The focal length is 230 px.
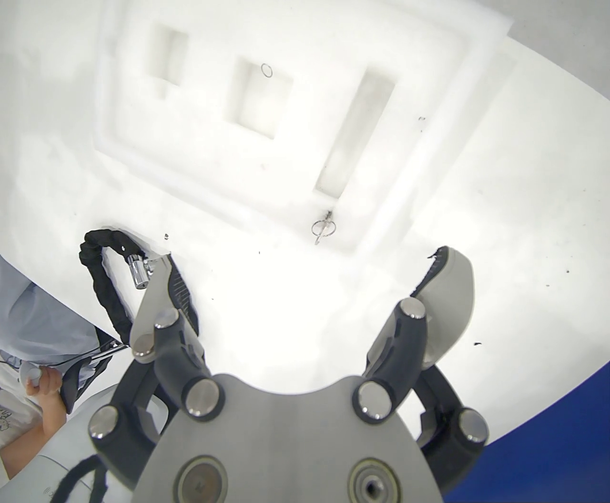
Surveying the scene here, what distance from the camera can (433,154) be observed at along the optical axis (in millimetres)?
158

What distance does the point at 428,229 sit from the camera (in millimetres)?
211

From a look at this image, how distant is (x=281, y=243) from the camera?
257 mm

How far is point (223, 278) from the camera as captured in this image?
0.979 feet

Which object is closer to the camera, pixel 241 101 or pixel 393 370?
pixel 393 370

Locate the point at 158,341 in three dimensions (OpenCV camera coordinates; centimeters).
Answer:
(-4.8, 3.5, 7.8)

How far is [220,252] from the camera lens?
0.284m

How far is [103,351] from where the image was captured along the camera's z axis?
728mm

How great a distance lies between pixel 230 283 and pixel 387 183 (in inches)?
8.76

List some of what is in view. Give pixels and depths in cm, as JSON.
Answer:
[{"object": "foam tray", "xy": [191, 181], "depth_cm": 22.3}, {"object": "key", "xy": [324, 227], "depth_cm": 20.0}]

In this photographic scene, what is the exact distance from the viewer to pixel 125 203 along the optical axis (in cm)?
29.5

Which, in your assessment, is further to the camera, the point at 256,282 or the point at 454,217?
the point at 256,282

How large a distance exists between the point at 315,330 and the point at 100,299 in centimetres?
33.8

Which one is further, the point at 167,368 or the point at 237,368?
the point at 237,368

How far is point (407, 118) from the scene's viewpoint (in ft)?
0.512

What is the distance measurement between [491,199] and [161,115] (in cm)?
30.1

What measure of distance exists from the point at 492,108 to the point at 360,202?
128 millimetres

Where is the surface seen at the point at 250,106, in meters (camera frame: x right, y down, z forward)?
(-0.036, -0.110, 0.181)
